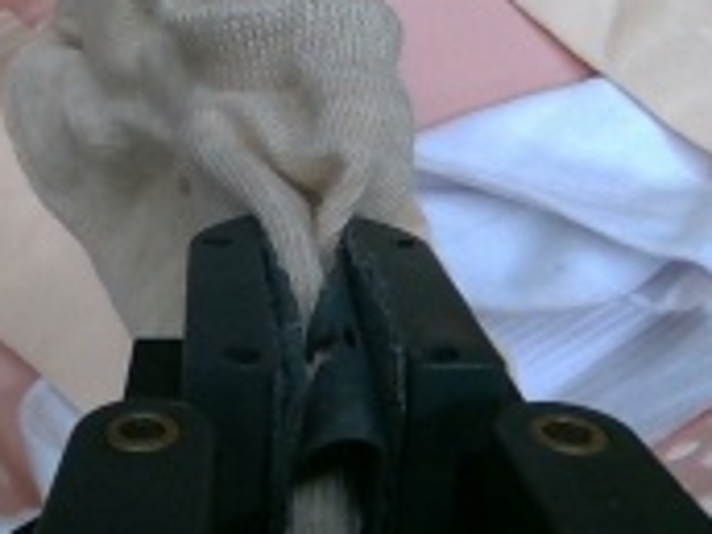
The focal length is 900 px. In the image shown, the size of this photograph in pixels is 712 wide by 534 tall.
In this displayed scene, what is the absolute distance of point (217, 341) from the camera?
0.084 m

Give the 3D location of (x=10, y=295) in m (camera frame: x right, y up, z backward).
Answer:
(-0.089, -0.008, -0.222)

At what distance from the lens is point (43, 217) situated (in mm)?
227

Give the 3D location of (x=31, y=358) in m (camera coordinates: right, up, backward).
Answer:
(-0.082, -0.023, -0.219)

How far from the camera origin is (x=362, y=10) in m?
0.129

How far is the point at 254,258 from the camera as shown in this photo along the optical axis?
3.95 inches

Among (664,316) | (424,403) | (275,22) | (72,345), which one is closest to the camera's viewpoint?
(424,403)

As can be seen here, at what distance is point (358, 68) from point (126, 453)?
74 mm

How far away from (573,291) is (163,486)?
172 millimetres

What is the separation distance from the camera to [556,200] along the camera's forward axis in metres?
0.225

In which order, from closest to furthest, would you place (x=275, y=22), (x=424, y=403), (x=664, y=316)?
(x=424, y=403), (x=275, y=22), (x=664, y=316)

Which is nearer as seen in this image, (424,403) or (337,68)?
(424,403)

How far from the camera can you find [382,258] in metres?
0.102

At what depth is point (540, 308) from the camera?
0.225m

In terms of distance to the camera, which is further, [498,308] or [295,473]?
[498,308]

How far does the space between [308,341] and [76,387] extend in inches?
5.39

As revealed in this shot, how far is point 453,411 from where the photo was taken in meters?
0.083

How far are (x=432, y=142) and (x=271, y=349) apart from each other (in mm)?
165

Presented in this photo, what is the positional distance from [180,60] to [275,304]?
5.5 cm

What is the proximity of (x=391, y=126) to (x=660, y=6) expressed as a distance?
16.6cm

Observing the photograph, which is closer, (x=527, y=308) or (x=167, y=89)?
(x=167, y=89)

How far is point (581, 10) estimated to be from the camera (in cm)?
26.3

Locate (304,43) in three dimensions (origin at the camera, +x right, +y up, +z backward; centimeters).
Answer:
(-0.8, 3.1, -12.6)
